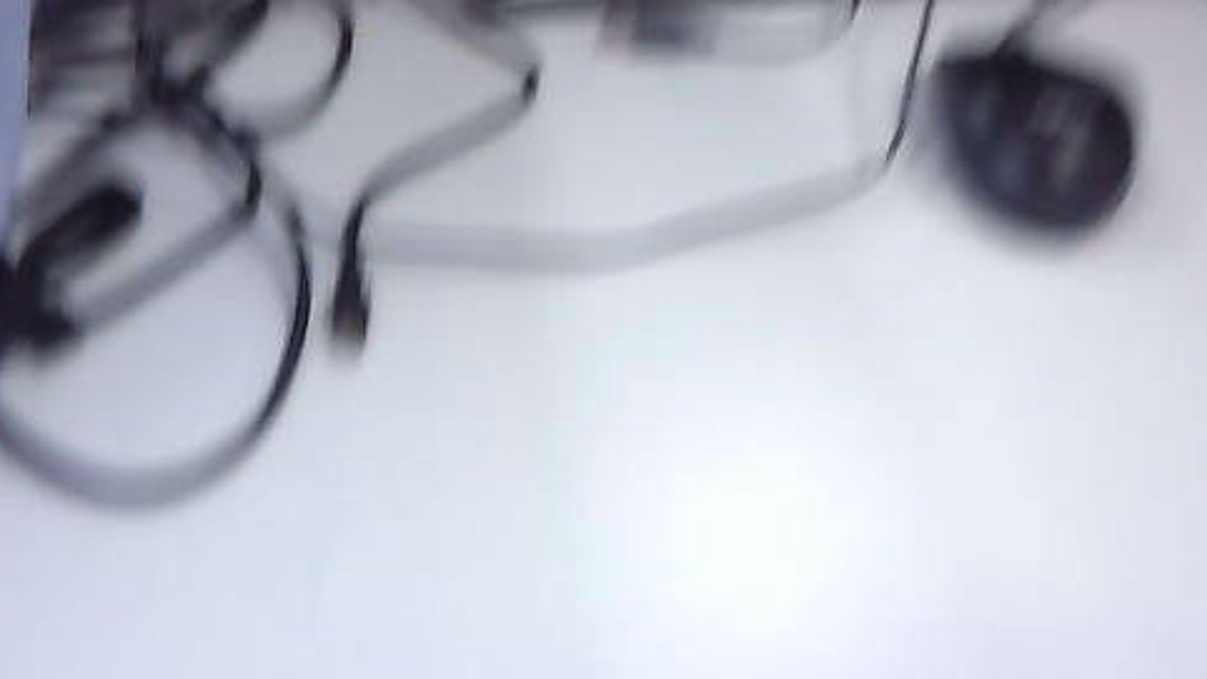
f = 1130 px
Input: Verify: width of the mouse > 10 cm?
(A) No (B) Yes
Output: A
